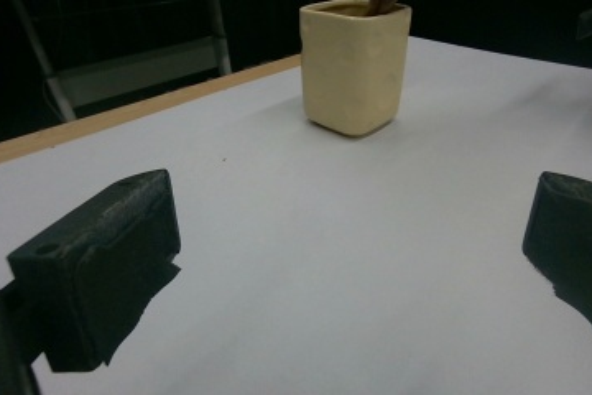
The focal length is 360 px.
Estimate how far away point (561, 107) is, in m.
0.41
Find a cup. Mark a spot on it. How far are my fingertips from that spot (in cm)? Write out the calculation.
Where the fingertips would meet: at (341, 182), depth: about 10.8 cm
Cup: at (352, 43), depth: about 29.8 cm
Forward = object depth - fingertip depth = 29.8 - 10.8 = 19.0 cm
Right of the fingertips: about 1.8 cm
Down from the fingertips: about -12.4 cm
Total distance = sqrt(forward^2 + right^2 + down^2) = sqrt(19.0^2 + 1.8^2 + (-12.4)^2) = 22.8 cm
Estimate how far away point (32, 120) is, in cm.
145.7
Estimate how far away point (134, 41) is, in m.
1.74
